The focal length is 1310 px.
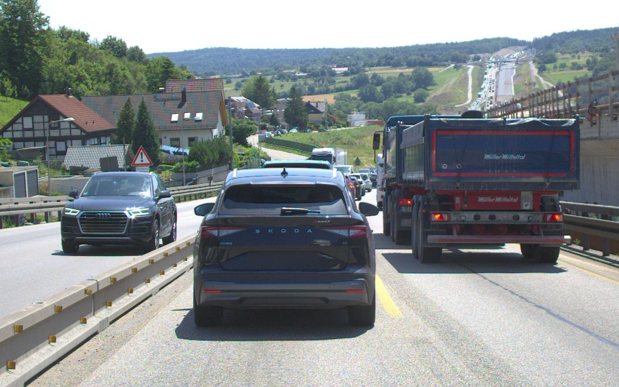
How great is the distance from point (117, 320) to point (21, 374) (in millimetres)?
4254

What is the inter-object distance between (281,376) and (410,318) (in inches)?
167

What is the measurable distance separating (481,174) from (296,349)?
9.92m

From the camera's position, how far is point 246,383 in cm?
969

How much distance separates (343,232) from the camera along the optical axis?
12.2m

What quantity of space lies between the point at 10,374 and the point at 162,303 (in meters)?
6.71

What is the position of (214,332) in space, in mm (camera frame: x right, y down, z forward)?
(-908, 1315, 12437)

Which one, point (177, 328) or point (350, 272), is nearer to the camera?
point (350, 272)

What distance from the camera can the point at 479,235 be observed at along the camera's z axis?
22.5 m

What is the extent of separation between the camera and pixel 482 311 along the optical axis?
1484cm

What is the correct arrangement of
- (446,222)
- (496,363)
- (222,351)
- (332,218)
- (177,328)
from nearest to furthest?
(496,363), (222,351), (332,218), (177,328), (446,222)

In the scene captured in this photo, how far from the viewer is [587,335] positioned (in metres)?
12.5

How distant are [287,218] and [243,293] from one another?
80 cm

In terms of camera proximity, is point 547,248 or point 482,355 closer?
point 482,355

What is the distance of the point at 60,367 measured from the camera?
1042 cm

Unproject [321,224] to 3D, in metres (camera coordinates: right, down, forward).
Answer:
(0.11, 0.29, 12.07)

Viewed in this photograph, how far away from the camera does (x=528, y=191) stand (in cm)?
2142

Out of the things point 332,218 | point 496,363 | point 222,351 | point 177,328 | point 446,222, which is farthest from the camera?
point 446,222

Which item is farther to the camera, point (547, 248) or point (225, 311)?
point (547, 248)

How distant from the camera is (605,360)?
35.5 ft

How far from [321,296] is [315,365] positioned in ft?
5.06

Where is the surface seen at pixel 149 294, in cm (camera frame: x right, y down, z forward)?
(-190, 119, 1554)

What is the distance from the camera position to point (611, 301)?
626 inches
